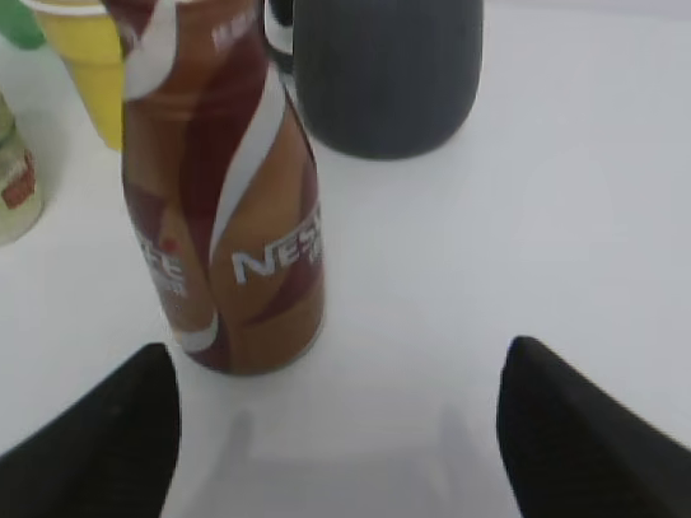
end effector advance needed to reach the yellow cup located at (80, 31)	168 millimeters
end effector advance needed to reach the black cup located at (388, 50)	162 millimeters
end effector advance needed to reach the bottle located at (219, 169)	48 millimeters
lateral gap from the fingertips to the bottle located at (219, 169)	28 millimeters to the left
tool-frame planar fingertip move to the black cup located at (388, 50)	22 millimeters to the right, 47 millimeters up
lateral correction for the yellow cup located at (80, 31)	left
